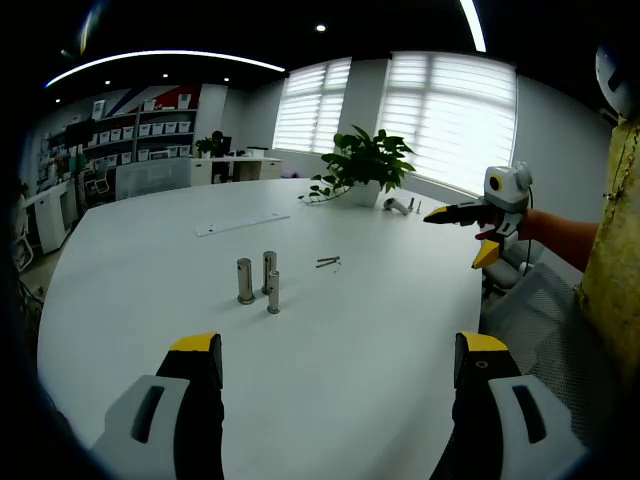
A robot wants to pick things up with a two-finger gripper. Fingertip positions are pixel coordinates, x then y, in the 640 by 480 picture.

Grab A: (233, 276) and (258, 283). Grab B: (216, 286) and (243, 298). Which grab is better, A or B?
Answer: A

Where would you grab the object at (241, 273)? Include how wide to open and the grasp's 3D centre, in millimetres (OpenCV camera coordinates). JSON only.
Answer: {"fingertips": [[231, 281], [259, 279]], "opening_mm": 41, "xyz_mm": [-122, 50, 267]}

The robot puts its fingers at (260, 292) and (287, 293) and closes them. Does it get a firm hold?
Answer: Yes

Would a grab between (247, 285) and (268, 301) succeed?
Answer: No

